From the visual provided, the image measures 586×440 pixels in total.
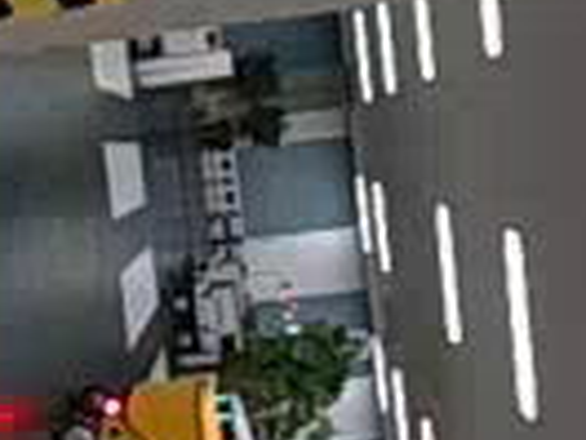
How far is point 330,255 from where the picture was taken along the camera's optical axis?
10513 millimetres

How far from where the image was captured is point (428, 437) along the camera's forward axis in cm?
948.0

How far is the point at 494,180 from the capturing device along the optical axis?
23.041 feet

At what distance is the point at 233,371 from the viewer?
941.3 cm

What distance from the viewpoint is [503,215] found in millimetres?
6969

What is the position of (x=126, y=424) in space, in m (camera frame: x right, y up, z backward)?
(-0.778, -0.945, -4.397)

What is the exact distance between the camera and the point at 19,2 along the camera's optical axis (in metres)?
2.105

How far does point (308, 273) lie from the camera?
34.532 feet

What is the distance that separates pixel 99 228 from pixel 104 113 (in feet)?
3.553

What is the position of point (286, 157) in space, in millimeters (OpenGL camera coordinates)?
(-106, 672, -10455)

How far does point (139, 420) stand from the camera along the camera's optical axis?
4446 millimetres

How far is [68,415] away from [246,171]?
593.4cm

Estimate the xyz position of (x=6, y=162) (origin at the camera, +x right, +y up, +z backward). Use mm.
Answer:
(-1260, 254, -4102)

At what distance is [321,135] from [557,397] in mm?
4896

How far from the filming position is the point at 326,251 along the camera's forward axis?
1050.6cm
